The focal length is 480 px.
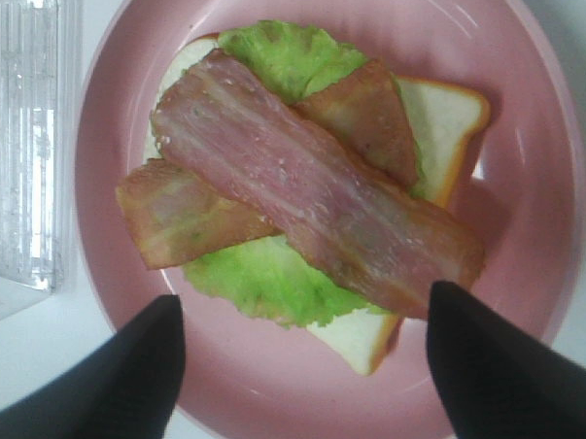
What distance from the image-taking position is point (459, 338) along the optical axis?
101 millimetres

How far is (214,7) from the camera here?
198 millimetres

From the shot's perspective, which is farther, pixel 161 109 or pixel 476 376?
pixel 161 109

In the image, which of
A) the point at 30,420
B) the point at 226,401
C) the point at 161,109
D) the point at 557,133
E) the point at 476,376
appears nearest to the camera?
the point at 30,420

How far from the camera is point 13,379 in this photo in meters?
0.324

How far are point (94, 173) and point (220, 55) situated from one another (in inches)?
3.46

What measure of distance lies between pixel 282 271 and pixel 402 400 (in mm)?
65

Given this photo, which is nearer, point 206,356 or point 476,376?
point 476,376

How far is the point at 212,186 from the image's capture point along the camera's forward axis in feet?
0.607

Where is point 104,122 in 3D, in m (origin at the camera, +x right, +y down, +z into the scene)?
(-0.086, -0.044, 0.221)

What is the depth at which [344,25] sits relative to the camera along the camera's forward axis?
0.179 m

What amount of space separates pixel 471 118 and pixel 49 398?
130 mm

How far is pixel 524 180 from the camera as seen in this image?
0.504ft

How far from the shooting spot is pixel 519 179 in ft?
0.509

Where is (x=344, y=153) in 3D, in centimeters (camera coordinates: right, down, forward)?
(1.7, -2.1, 15.5)

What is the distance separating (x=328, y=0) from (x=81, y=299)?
209 mm

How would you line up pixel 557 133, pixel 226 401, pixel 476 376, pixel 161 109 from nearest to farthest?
1. pixel 476 376
2. pixel 557 133
3. pixel 161 109
4. pixel 226 401

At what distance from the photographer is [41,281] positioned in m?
0.290

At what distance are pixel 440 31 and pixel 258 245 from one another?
10.0 cm

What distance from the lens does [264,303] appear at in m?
0.190

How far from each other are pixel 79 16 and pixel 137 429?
22.9cm

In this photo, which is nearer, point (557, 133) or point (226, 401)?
point (557, 133)

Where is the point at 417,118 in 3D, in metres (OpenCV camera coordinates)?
(0.039, -0.032, 0.153)
